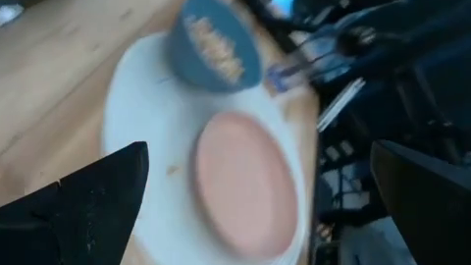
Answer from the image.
> Tell me how much farther the gripper must advance to line up with the blue bowl at (203, 5). [cm] Round it. Format: JSON
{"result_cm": 37}
> Teleop question: on the wrist feed, do I drive up or down to aim at the blue bowl at (203, 5)? Format: JSON
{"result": "up"}
> In which lateral direction, left or right, does the blue bowl at (203, 5) sit relative to the gripper? Format: JSON
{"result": "left"}
